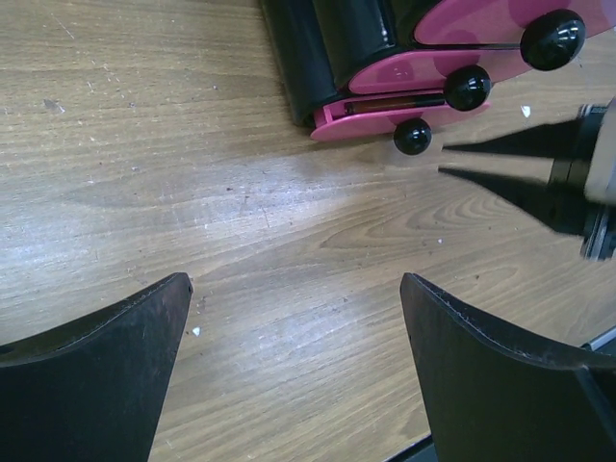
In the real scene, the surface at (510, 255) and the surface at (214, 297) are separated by 316 mm, point to point.
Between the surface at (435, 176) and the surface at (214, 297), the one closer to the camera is the surface at (214, 297).
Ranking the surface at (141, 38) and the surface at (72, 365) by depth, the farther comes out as the surface at (141, 38).
